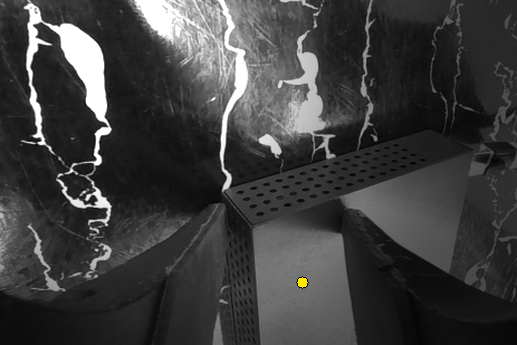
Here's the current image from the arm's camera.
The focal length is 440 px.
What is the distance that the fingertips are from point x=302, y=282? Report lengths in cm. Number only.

2.4

